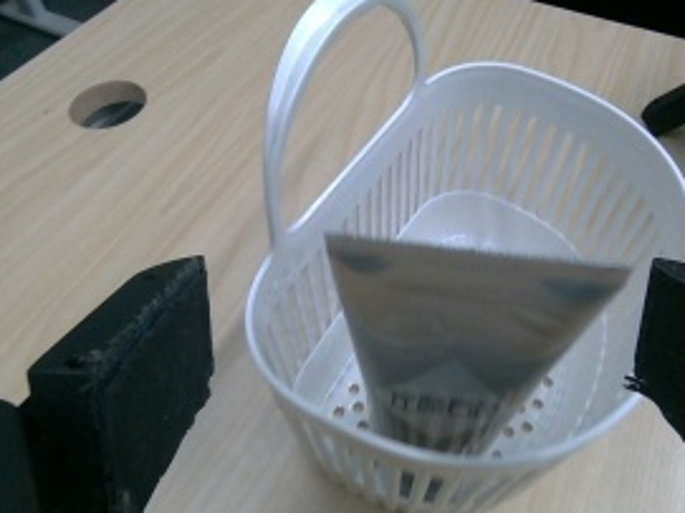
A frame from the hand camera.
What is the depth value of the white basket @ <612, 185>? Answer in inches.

I'd estimate 8.2in.

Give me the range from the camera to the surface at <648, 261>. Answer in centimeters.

It's 18.8cm away.

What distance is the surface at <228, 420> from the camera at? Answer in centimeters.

Somewhere near 24.1cm.

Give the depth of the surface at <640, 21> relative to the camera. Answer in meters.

Roughly 1.171m.

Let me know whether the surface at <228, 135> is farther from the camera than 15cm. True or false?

True

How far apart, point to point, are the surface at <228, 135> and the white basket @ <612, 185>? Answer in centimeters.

approx 23.0cm

